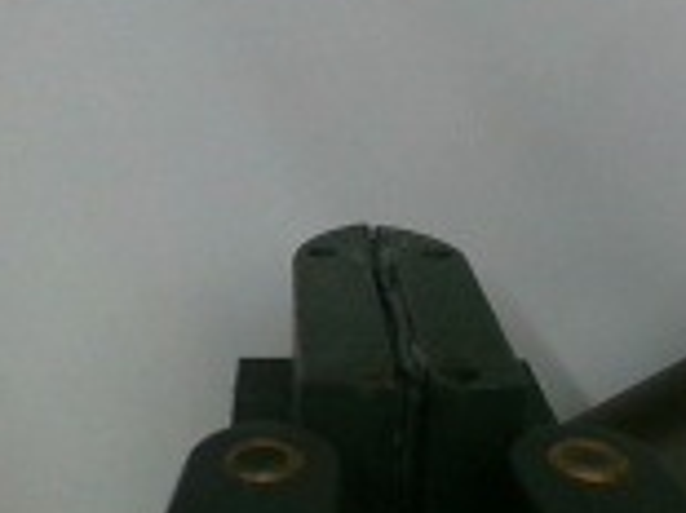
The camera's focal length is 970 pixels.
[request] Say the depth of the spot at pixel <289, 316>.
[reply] 117 millimetres
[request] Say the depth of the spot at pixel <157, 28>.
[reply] 130 millimetres
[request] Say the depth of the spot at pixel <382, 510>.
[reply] 77 millimetres
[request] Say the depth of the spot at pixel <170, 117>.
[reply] 126 millimetres
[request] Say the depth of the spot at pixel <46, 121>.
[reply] 126 millimetres
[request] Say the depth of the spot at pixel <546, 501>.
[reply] 67 millimetres
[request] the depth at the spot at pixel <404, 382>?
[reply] 76 millimetres
